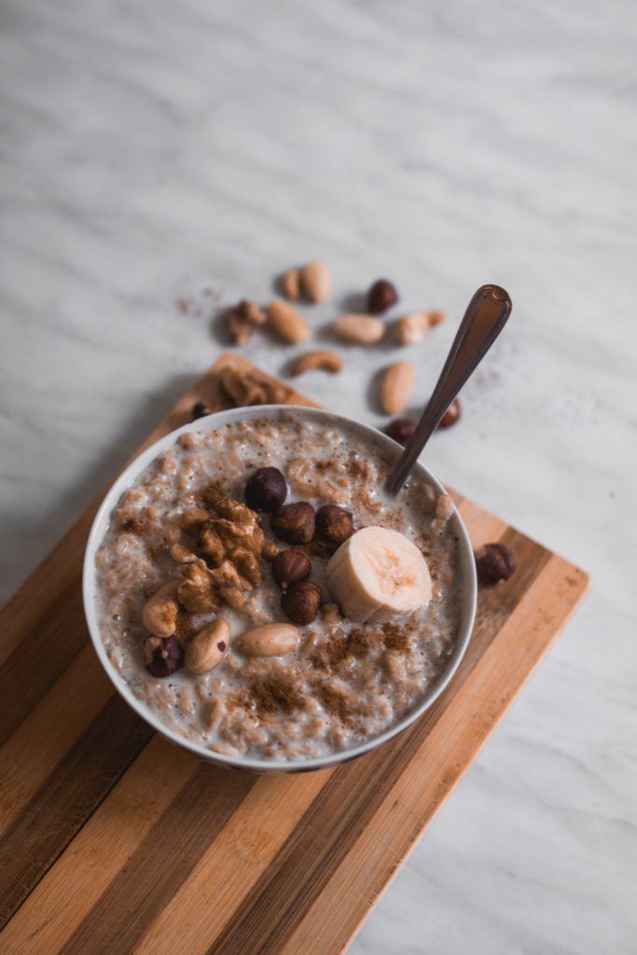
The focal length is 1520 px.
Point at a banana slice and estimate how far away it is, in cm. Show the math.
Position in the image: (379, 575)
Edge pixels: (327, 565), (431, 588)
Size in pixels = √((431 - 327)² + (588 - 565)²) = 107 px
Real size ≈ 3.8 cm
Depth = focal length · real size / size in pixels = 1520 · 3.8 / 107 = 54.0 cm
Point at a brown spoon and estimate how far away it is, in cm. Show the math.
Position in the image: (455, 371)
Edge pixels: (389, 491), (500, 287)
Size in pixels = √((500 - 389)² + (491 - 287)²) = 232 px
Real size ≈ 8.2 cm
Depth = focal length · real size / size in pixels = 1520 · 8.2 / 232 = 53.7 cm
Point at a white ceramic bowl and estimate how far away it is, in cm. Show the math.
Position in the image: (248, 416)
Edge pixels: (100, 511), (458, 666)
Size in pixels = √((458 - 100)² + (666 - 511)²) = 390 px
Real size ≈ 14.1 cm
Depth = focal length · real size / size in pixels = 1520 · 14.1 / 390 = 55.0 cm
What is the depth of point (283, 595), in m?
0.548
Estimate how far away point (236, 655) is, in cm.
54.1
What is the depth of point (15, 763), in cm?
56.9
